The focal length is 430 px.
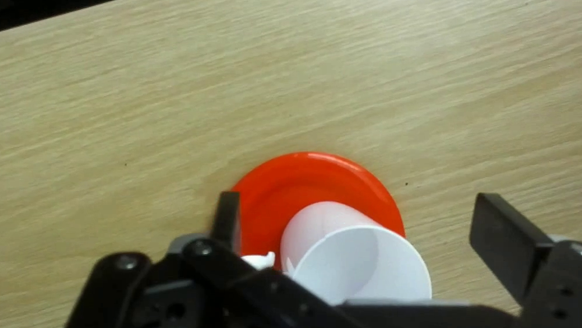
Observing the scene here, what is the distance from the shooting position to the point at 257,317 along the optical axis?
88 mm

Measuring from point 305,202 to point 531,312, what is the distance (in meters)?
0.21

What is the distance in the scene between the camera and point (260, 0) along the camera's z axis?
0.28 meters

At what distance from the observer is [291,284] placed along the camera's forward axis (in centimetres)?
9.4

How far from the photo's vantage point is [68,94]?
0.890 feet

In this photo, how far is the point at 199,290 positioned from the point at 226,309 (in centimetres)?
1.5

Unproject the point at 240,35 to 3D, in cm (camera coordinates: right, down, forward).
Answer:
(-3.3, -8.5, 27.9)

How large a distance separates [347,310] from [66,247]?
252 mm

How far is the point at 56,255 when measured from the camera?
283mm

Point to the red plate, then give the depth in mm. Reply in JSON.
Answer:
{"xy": [309, 173], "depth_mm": 286}

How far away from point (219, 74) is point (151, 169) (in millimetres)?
78

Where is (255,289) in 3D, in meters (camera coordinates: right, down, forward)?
(-0.008, 0.027, 0.092)

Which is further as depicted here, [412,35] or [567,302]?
[412,35]

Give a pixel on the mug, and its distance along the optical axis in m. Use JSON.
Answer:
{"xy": [326, 218], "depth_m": 0.248}

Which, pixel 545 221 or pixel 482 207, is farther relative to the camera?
pixel 545 221

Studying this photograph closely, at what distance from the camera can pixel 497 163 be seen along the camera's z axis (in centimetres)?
31.0

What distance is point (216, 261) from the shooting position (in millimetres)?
110

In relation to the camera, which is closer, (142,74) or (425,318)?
(425,318)

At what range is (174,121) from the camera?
28.0cm
